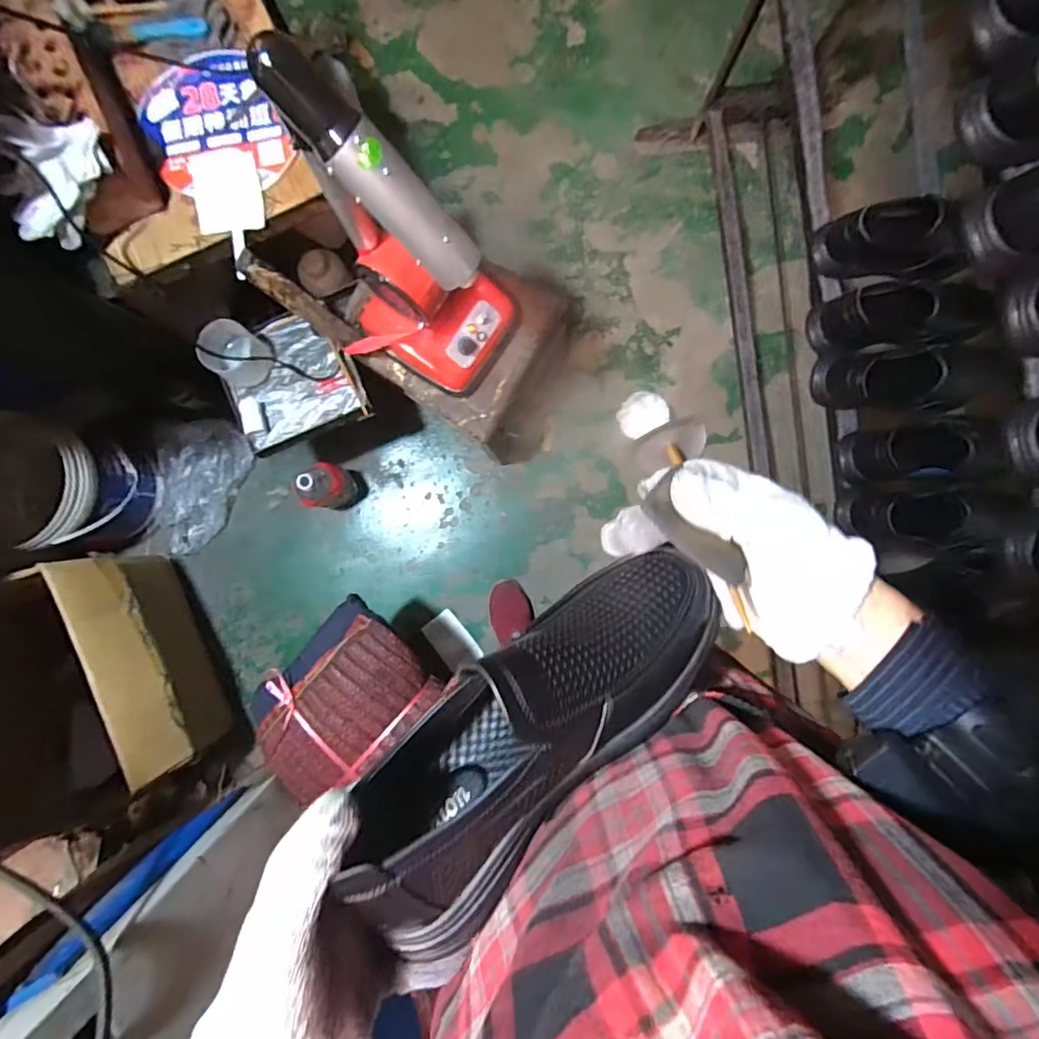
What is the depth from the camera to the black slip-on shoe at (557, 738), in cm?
29.0
